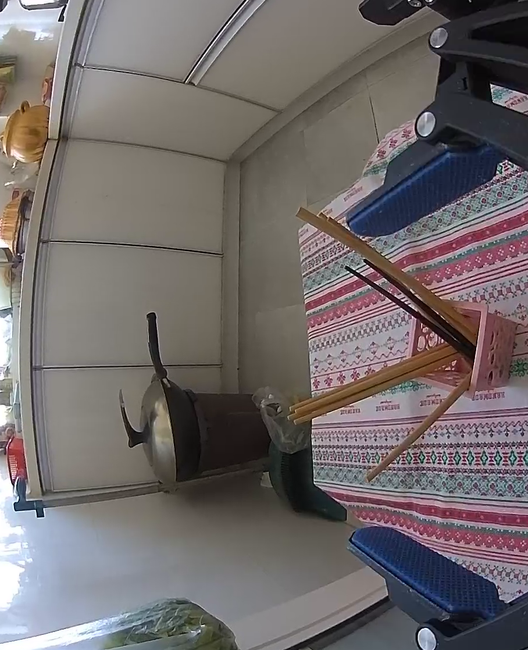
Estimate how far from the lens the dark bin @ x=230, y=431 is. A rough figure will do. 954 millimetres, roughly.
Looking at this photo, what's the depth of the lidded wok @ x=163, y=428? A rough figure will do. 844 millimetres.
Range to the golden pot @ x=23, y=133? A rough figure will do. The golden pot @ x=23, y=133 sits about 868 millimetres away.
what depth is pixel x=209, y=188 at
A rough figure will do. The camera is 1286 millimetres from pixel x=209, y=188.
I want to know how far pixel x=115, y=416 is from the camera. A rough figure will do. Roughly 1033 millimetres from the viewpoint.
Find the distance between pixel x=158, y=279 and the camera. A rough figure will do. Roughly 1156 millimetres.
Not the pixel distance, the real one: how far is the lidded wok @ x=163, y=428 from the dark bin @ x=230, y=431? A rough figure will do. Roughly 197 millimetres.
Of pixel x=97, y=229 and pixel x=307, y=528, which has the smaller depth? I'd say pixel x=307, y=528.
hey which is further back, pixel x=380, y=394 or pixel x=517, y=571 Pixel x=380, y=394 is more distant.
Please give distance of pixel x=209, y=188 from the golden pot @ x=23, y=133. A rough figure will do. 725 millimetres or so.
